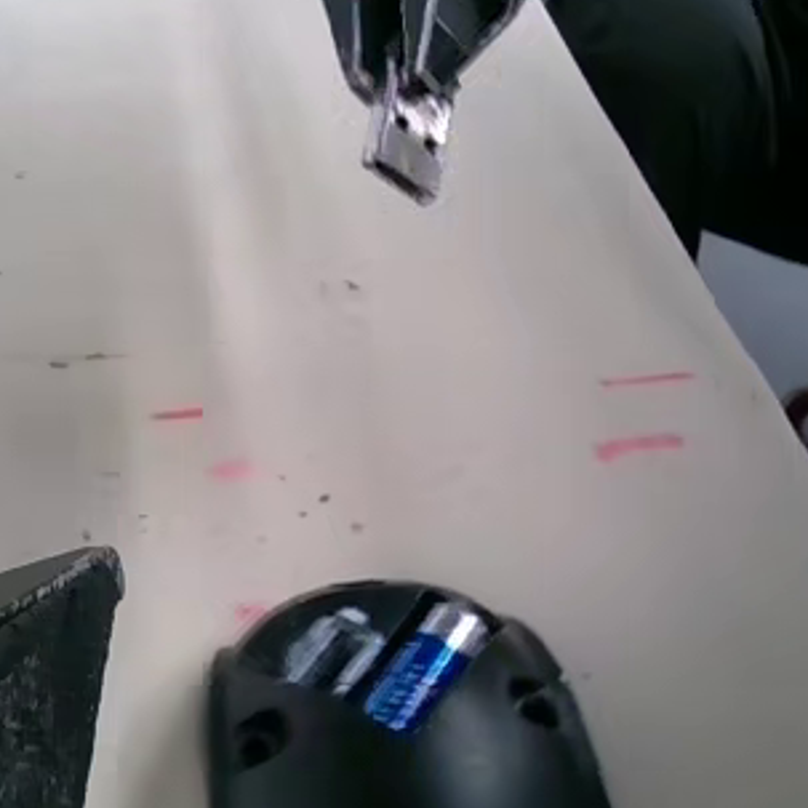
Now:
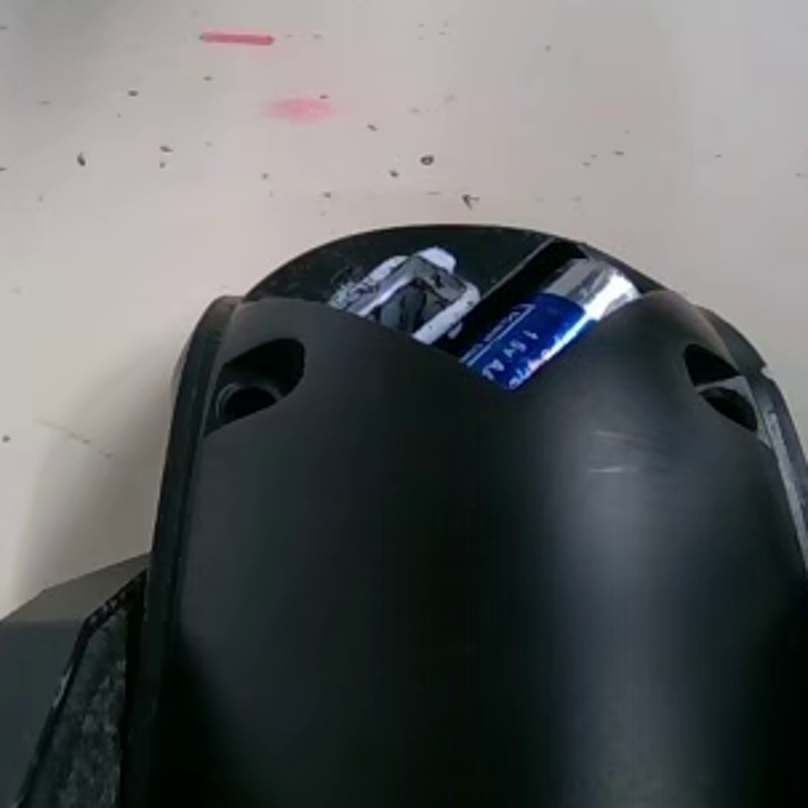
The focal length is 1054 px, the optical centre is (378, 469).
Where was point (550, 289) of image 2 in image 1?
[425, 628]
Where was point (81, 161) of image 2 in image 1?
[86, 536]
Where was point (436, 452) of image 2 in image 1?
[359, 759]
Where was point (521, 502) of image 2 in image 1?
[412, 784]
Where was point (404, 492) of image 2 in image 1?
[344, 788]
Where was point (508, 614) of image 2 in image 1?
out of view
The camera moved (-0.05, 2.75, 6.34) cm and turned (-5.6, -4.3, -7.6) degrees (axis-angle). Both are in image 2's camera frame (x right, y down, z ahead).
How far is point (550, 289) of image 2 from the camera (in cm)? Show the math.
Same point in image 1: (425, 628)
Lens distortion: small
Corrected for the turn = (425, 628) rotated by (5.6, 4.3, 7.6) degrees = (489, 535)
Shift in y = 535 - 289 = 246 px
Pixels from centre = 535 - 469 = 66 px
Depth = (focal length × move down - pixels from centre × move ahead) / shift = (1054 × 2.75 - 66 × 6.34) / 246 = (2898.5 - 418.44) / 246 = 2480.06 / 246 = 10.1 cm
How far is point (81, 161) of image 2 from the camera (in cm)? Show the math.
Same point in image 1: (86, 536)
Lens distortion: small
Corrected for the turn = (86, 536) rotated by (5.6, 4.3, 7.6) degrees = (170, 400)
Shift in y = 400 - 161 = 239 px
Pixels from centre = 400 - 469 = -69 px
Depth = (focal length × move down - pixels from centre × move ahead) / shift = (1054 × 2.75 - (-69) × 6.34) / 239 = (2898.5 - (-437.46)) / 239 = 3335.96 / 239 = 14.0 cm
